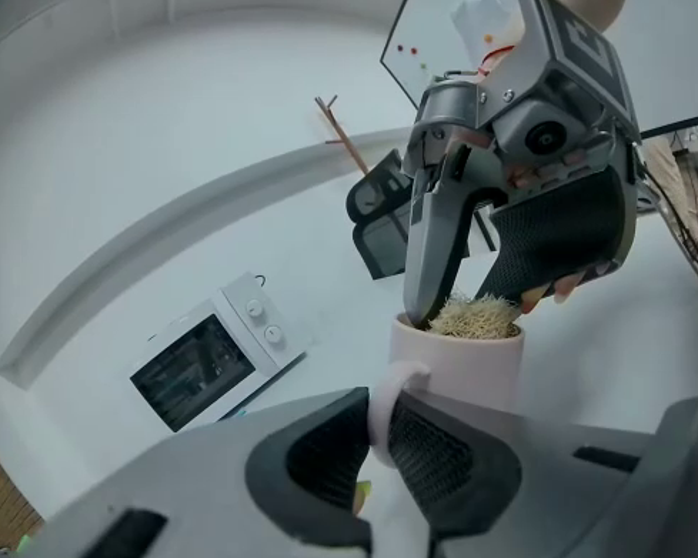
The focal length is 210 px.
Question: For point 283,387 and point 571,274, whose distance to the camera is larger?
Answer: point 283,387

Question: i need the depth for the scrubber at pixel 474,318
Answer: 98 millimeters

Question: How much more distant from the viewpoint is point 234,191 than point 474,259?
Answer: 508 millimeters

